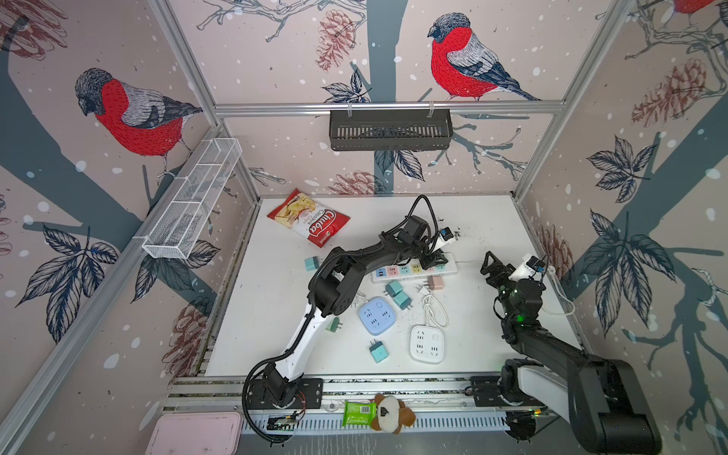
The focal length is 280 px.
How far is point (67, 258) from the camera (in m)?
0.521
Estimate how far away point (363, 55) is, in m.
0.852
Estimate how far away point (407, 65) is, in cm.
88.2
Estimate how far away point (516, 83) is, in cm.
91.1
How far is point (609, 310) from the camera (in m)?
0.785
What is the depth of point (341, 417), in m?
0.715
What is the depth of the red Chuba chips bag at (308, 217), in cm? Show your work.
Opposite edges: (299, 233), (317, 201)
True size ≈ 15.5 cm
Size in pixels = √((317 - 299)² + (233 - 201)²) = 37 px
Distance from the camera = focal length × true size / size in pixels = 280 × 15.5 / 37 = 117.3 cm
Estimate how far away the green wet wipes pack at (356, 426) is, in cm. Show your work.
Opposite edges: (342, 426), (371, 427)
True size ≈ 7.3 cm
Size in pixels = √((371 - 342)² + (427 - 426)²) = 29 px
Distance from the camera = focal length × true size / size in pixels = 280 × 7.3 / 29 = 70.5 cm
